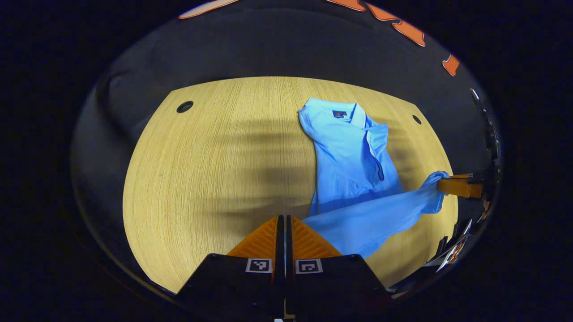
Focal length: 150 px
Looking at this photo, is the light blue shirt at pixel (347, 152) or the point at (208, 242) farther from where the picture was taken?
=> the light blue shirt at pixel (347, 152)
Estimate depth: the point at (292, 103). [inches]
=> 12.9 in
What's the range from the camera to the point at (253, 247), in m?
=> 0.090 m
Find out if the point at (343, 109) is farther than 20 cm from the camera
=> yes
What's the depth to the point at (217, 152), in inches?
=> 10.2 in
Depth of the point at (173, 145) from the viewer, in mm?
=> 257 mm
